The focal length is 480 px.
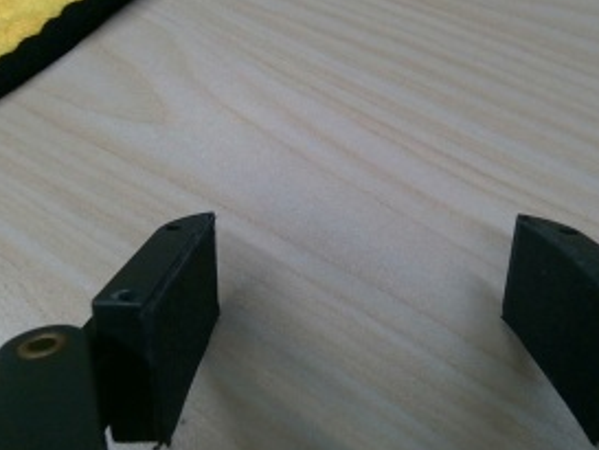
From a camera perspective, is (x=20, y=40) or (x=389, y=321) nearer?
(x=389, y=321)

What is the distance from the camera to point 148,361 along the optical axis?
60 mm

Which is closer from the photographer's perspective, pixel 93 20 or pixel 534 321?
pixel 534 321

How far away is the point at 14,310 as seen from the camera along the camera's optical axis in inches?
4.29

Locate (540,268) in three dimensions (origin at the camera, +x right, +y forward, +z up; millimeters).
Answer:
(42, 81, -8)

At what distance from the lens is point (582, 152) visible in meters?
0.126

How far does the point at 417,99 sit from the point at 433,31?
0.102ft

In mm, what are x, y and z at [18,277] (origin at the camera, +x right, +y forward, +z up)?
(-65, 113, -12)

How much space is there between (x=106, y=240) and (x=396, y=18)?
113mm

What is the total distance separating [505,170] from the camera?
0.124 meters

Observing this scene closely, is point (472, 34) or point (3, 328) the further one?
point (472, 34)

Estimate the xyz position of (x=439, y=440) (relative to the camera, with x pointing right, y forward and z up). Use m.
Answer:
(0.028, 0.093, -0.042)

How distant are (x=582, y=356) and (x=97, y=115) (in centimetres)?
13.1

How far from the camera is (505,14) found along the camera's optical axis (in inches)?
6.08

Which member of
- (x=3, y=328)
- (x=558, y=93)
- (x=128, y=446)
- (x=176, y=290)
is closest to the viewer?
(x=176, y=290)

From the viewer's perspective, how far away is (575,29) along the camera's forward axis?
150 mm

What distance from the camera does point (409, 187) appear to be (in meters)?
0.122

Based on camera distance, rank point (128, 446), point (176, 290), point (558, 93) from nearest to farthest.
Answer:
point (176, 290)
point (128, 446)
point (558, 93)

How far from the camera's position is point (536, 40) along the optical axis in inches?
5.83

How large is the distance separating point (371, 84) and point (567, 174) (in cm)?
5.9

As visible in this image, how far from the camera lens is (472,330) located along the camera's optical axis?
4.08 inches

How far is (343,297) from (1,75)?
0.396 ft

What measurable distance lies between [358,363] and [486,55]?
0.340 ft
